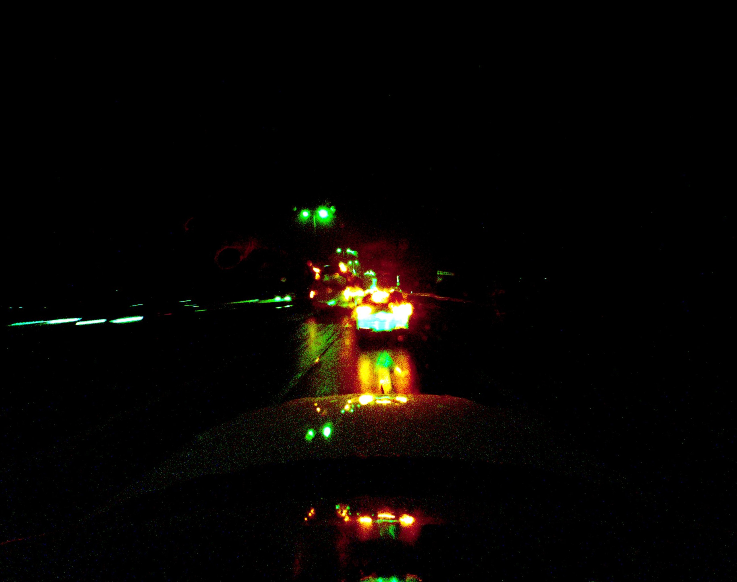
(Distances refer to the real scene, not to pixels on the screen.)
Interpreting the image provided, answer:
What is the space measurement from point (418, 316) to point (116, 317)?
13.6 metres

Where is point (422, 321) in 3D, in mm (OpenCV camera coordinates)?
(2328, 1499, 13050)

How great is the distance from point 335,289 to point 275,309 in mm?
4020

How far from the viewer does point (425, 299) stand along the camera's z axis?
35.0 m

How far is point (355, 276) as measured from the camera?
25.6 m

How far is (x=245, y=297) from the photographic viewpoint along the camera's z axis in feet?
116

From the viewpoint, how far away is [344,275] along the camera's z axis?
18.2 m

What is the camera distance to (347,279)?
1811cm

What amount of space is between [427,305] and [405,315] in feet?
65.8

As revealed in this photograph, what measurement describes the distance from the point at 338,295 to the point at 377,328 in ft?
33.1

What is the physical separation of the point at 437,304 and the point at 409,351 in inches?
733

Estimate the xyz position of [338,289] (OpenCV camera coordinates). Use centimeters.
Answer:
(-229, 2, 1811)

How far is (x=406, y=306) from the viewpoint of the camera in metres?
8.90

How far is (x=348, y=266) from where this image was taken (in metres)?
18.3

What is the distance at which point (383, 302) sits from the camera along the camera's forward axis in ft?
27.8

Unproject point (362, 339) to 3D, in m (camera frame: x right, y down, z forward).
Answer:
(-0.34, 1.51, 8.38)

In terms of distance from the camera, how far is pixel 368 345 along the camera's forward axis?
25.5 feet

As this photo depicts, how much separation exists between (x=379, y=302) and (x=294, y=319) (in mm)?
7478
